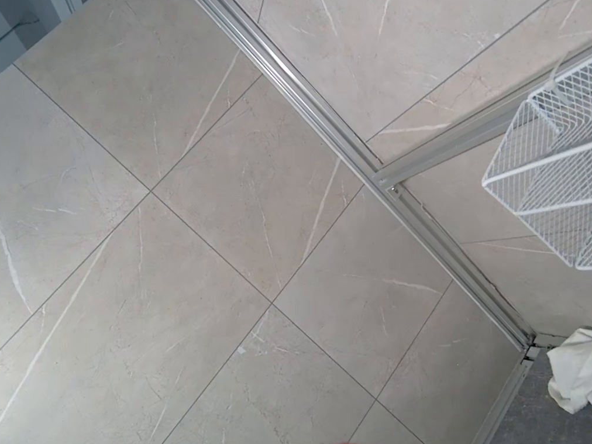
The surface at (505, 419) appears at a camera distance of 63.4 centimetres.
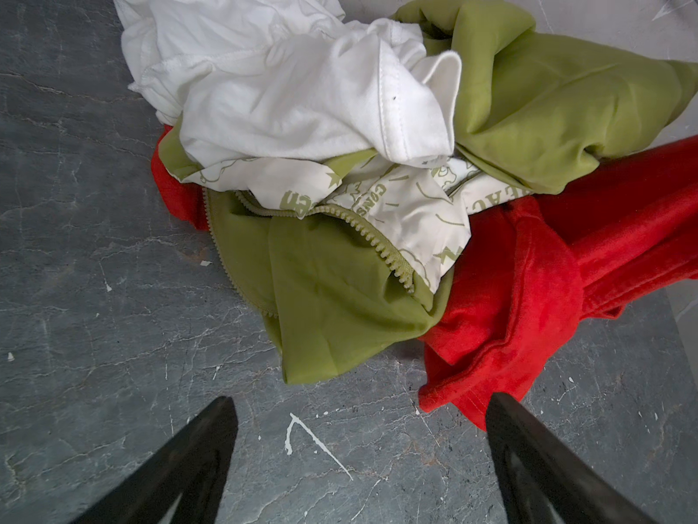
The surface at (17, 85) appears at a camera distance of 21.5 centimetres.
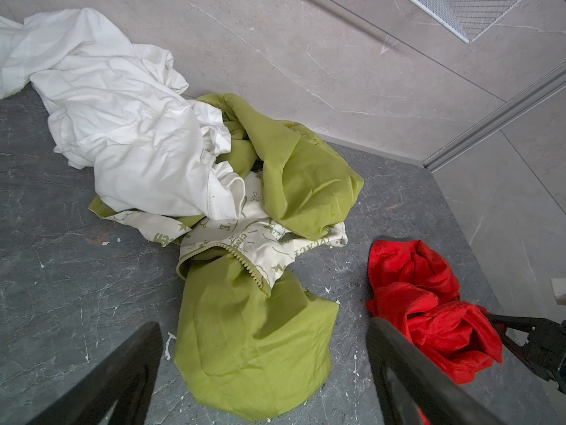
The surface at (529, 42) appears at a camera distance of 52.9 centimetres.
